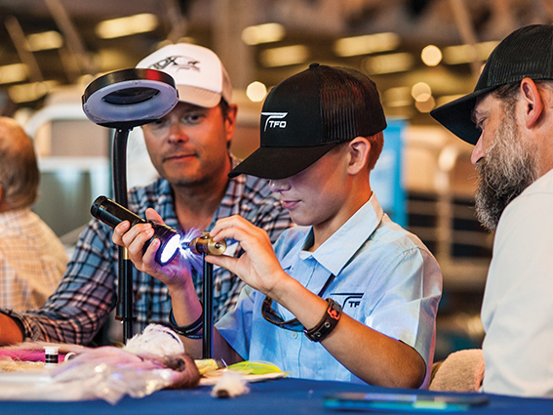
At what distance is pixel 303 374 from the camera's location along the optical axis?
158 cm

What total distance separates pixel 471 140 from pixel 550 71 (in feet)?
1.43

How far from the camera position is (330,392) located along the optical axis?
1.10m

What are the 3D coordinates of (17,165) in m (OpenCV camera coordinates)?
(-0.96, -0.16, 2.73)

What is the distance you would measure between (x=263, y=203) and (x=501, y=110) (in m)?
1.01

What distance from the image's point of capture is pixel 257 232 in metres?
1.40

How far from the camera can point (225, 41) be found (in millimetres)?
9106

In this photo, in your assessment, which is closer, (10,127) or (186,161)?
(186,161)

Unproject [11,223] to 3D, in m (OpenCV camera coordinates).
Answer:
(-0.99, 0.06, 2.74)

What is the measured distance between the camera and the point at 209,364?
4.18ft

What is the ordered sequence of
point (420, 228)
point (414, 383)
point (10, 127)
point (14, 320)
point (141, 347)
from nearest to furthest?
point (141, 347) < point (414, 383) < point (14, 320) < point (10, 127) < point (420, 228)

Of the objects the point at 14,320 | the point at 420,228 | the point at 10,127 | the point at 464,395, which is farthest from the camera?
the point at 420,228

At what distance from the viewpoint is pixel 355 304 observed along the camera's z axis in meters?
1.57

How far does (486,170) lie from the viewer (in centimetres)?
148

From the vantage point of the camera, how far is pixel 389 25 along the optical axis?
1157 centimetres

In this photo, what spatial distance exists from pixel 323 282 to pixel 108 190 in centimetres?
341

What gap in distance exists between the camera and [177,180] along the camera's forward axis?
7.35 ft

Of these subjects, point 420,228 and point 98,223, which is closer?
point 98,223

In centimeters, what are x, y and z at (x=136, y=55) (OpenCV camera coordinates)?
(-209, -226, 1093)

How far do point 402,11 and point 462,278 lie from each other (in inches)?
213

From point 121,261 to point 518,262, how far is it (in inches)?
35.2

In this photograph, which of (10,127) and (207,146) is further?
(10,127)

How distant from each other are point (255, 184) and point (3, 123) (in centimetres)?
103
